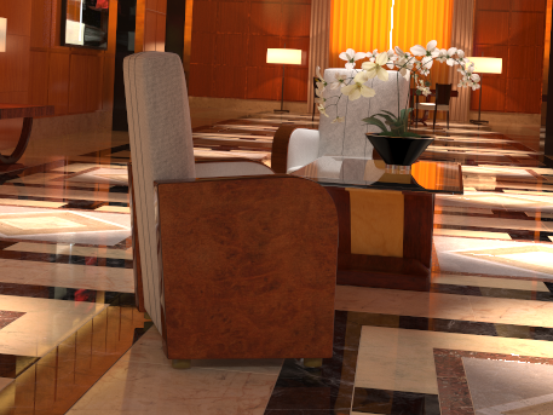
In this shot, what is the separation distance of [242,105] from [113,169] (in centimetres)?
1726

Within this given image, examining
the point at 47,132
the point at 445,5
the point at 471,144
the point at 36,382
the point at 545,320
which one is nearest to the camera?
the point at 36,382

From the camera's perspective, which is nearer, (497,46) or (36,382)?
(36,382)

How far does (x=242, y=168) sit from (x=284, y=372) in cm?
83

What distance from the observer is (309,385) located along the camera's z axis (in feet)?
10.6

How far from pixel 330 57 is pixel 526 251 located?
20.3m

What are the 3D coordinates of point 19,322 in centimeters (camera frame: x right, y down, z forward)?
(-90, 40, 377)

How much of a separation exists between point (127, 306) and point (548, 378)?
5.11 feet

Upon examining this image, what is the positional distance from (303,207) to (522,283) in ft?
6.85

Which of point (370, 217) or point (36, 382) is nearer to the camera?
point (36, 382)

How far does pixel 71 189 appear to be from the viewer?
778 centimetres

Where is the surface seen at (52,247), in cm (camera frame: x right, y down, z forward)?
(-111, 20, 531)

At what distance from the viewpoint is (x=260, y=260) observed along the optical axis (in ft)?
10.8

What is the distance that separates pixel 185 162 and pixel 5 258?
1.96 metres

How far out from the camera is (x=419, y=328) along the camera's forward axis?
4.05 m

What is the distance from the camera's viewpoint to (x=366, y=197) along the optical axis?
4.67m

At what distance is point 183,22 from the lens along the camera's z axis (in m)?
14.8

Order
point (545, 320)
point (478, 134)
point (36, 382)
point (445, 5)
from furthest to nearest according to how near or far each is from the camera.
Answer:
point (445, 5) → point (478, 134) → point (545, 320) → point (36, 382)

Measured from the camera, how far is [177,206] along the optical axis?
3195 mm

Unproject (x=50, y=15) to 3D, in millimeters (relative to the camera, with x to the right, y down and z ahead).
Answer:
(-2690, -2279, 12481)

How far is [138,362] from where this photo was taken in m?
3.37

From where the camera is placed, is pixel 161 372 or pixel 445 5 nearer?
pixel 161 372

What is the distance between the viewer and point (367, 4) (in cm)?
2574
